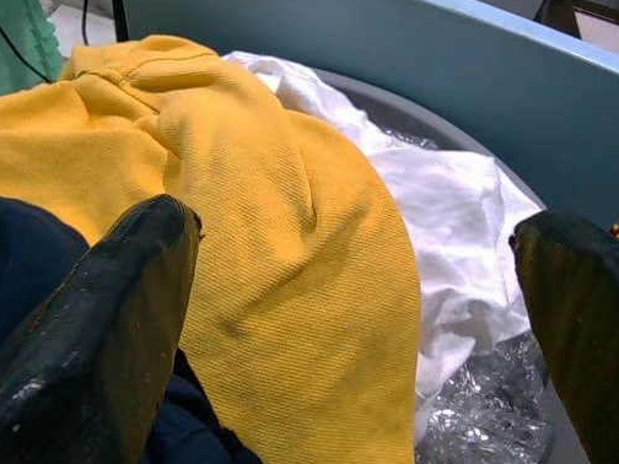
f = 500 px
Is the point at (134, 397) nearer the camera than the point at (143, 50), or is it the reverse? Return JSON.
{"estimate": "point at (134, 397)"}
Is the point at (243, 419) nearer the camera than the point at (135, 242), or is it the reverse? Return JSON.
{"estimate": "point at (135, 242)"}
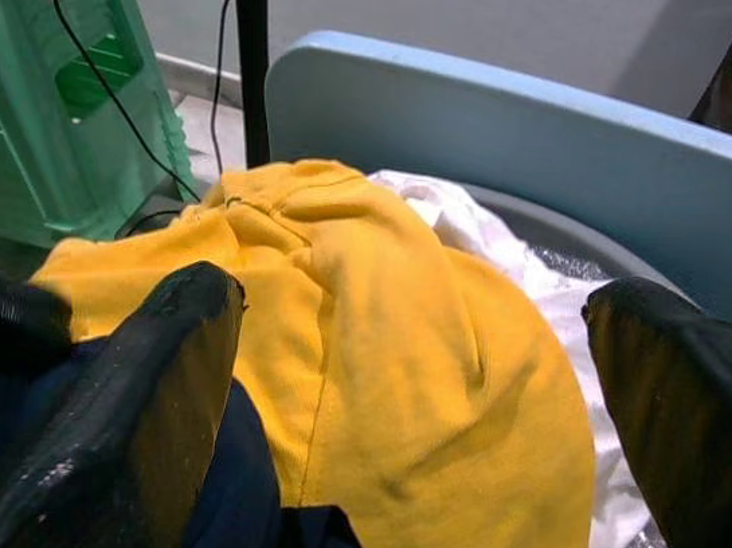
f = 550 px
Is the point at (622, 324) nearer the camera than the point at (642, 149), or is it the reverse? Return JSON.
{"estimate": "point at (622, 324)"}
Is the point at (480, 464) nearer the camera than the point at (106, 382), or is it the reverse? Return JSON.
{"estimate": "point at (106, 382)"}
